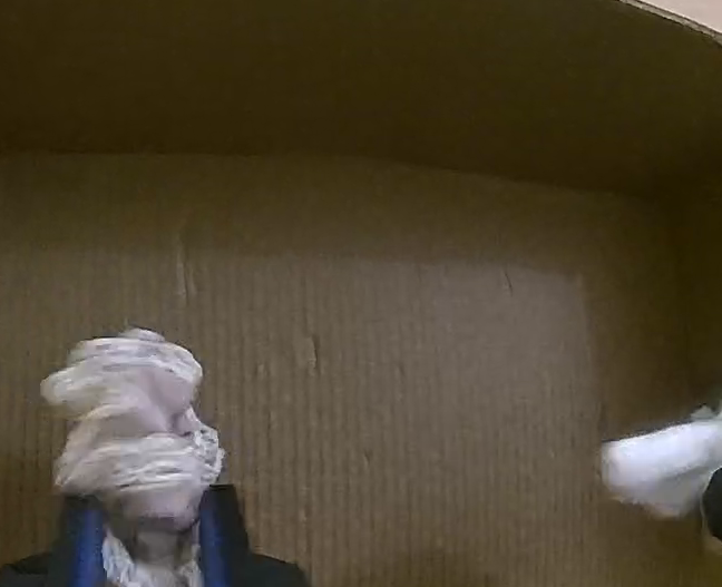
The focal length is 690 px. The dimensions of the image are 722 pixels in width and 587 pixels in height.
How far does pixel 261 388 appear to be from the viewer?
204 millimetres

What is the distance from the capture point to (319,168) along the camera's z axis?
23.2 centimetres

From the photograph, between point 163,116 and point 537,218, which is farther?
point 537,218

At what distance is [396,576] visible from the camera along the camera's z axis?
200 millimetres

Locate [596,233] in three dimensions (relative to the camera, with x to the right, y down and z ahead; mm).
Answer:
(97, -24, 267)

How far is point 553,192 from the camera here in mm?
265

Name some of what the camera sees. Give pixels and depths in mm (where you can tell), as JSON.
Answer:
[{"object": "lace-trimmed scrunchie", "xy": [135, 424]}, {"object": "open box", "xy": [380, 235], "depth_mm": 233}]

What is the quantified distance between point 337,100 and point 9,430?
0.446ft

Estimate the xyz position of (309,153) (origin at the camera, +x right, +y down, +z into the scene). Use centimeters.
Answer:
(-1.6, -4.7, 22.7)

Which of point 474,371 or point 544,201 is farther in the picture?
point 544,201

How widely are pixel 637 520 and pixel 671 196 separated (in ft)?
0.44

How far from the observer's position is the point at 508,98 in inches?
7.94

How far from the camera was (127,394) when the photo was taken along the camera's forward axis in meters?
0.10

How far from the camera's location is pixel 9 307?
0.19 metres

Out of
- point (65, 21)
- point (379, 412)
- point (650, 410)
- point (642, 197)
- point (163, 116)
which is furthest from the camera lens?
point (642, 197)

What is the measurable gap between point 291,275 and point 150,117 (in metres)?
0.07

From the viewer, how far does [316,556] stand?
0.19 meters
